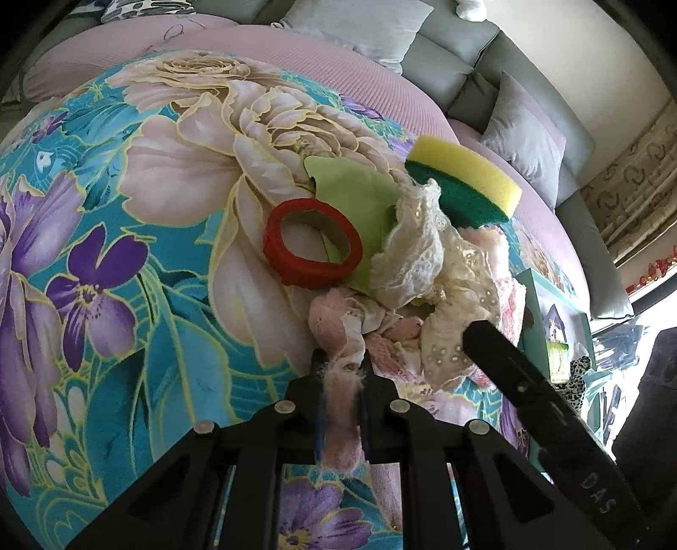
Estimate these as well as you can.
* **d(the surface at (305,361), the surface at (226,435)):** 6.4 centimetres
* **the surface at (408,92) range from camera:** 45.9 centimetres
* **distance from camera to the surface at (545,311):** 27.5 centimetres
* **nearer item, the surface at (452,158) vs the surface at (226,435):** the surface at (226,435)
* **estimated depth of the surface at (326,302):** 13.3 centimetres
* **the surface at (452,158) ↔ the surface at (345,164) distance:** 8.7 centimetres
